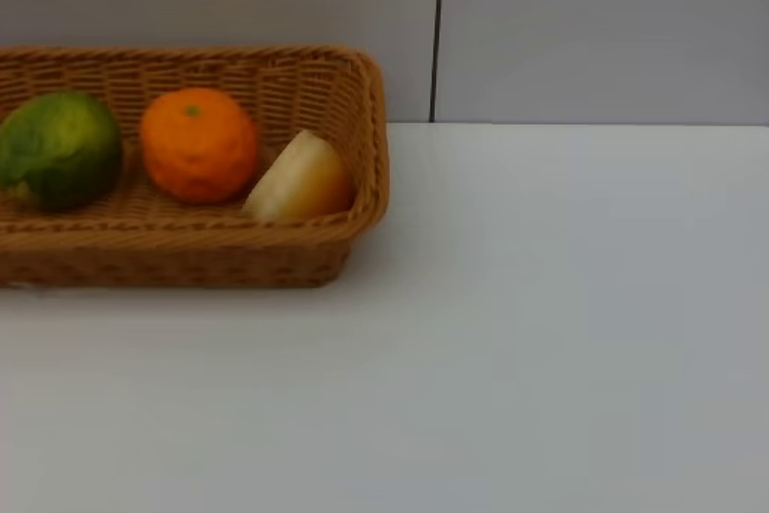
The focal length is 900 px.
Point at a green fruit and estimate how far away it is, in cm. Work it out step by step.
Position in the image: (57, 147)
Edge pixels: (55, 93), (55, 210)
Span in pixels = 210 - 93 = 117 px
Real span ≈ 6.8 cm
Depth = focal length * real span / span in pixels = 900 * 6.8 / 117 = 52.3 cm
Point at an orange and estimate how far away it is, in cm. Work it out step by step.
Position in the image: (201, 140)
Edge pixels: (143, 146), (257, 146)
Span in pixels = 257 - 143 = 114 px
Real span ≈ 6.8 cm
Depth = focal length * real span / span in pixels = 900 * 6.8 / 114 = 53.7 cm
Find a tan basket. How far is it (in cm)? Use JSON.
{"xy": [137, 237], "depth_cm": 47.5}
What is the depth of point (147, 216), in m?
0.570
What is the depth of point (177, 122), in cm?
54.8
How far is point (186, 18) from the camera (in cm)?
61.0
